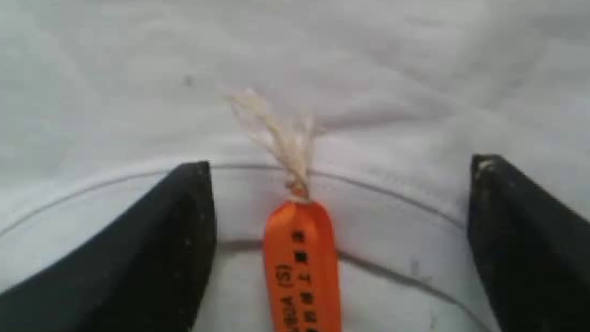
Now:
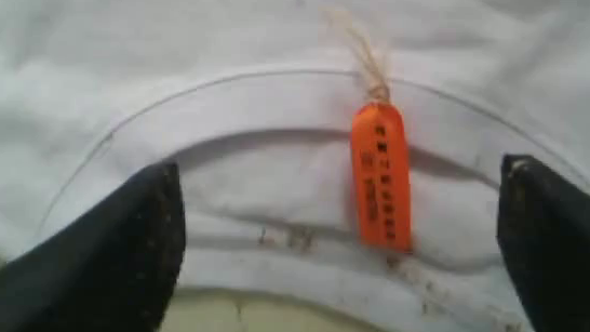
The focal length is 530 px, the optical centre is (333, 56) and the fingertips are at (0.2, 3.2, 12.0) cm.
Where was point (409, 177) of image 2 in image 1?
[337, 293]
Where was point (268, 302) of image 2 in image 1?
out of view
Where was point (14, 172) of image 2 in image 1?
out of view
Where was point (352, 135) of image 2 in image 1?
[265, 244]
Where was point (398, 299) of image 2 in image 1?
out of view
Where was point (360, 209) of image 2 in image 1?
out of view
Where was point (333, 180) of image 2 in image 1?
[241, 302]
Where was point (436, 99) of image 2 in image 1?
[361, 192]
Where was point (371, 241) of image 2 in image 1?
out of view
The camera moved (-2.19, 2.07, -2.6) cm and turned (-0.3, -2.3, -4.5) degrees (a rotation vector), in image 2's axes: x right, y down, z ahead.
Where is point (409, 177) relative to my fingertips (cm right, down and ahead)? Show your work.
Match in image 1: (337, 293)
Lens distortion: small
With the camera's turn undone = (337, 293) rotated by (0.3, 2.3, 4.5) degrees = (340, 290)
Shift in y = 290 − 177 = 113 px
Pixels from centre = 290 − 56 = 234 px
Depth = (focal length × move down − pixels from centre × move ahead) ÷ shift = (530 × 2.07 − 234 × (-2.6)) ÷ 113 = (1097.1 − (-608.4)) ÷ 113 = 1705.5 ÷ 113 = 15.1 cm
Right of the camera = (x − centre x) × depth ÷ focal length = (409 − 333) × 15.1 ÷ 530 = 2.2 cm
Down from the camera = (y − centre y) × depth ÷ focal length = (177 − 56) × 15.1 ÷ 530 = 3.4 cm
From the fingertips = (right, down, depth) − fingertips = (2.2, 3.4, 15.1) − (0.2, 3.2, 12.0) = (2.0, 0.2, 3.1) cm
Would the fingertips close on that exact spot? no
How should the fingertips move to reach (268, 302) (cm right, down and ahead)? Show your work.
Match in image 1: out of view, so can't triangulate
Estimated depth ≈ 17.2 cm
Right of the camera = (x − centre x) × depth ÷ focal length = (268 − 333) × 17.2 ÷ 530 = -2.1 cm
Down from the camera = (y − centre y) × depth ÷ focal length = (302 − 56) × 17.2 ÷ 530 = 8.0 cm
From the fingertips = (right, down, depth) − fingertips = (-2.1, 8.0, 17.2) − (0.2, 3.2, 12.0) = (-2.3, 4.8, 5.2) cm
Would the fingertips close on that exact spot? no
